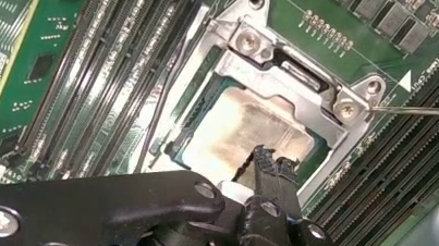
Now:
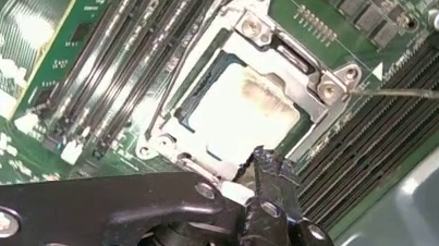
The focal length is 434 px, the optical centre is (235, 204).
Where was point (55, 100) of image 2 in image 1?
[25, 145]
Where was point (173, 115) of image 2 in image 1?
[164, 152]
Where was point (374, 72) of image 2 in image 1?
[400, 83]
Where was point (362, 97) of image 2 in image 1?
[386, 115]
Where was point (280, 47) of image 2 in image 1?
[285, 63]
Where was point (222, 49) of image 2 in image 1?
[215, 71]
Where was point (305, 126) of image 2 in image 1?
[321, 154]
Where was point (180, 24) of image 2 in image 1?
[162, 45]
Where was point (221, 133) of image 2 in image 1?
[222, 168]
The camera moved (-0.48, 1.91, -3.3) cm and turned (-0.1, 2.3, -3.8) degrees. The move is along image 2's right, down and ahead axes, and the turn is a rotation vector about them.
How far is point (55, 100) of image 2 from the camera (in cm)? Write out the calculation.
Same point in image 1: (25, 145)
Lens distortion: small
With the camera's turn undone = (25, 145) rotated by (0.1, -2.3, 3.8) degrees = (8, 128)
Parallax in x = 8 - 55 = -47 px
Pixels from centre = 8 - 235 = -227 px
Depth = (focal length * move right - pixels from centre * move ahead) / parallax = (434 * (-0.48) - (-227) * (-3.3)) / (-47) = (-208.32 - 749.1) / (-47) = -957.42 / (-47) = 20.4 cm
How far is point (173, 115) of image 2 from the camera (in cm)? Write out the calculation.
Same point in image 1: (164, 152)
Lens distortion: small
With the camera's turn undone = (164, 152) rotated by (0.1, -2.3, 3.8) degrees = (150, 146)
Parallax in y = 146 - 115 = 31 px
Pixels from centre = 146 - 204 = -58 px
Depth = (focal length * move down - pixels from centre * move ahead) / parallax = (434 * 1.91 - (-58) * (-3.3)) / 31 = (828.94 - 191.4) / 31 = 637.54 / 31 = 20.6 cm
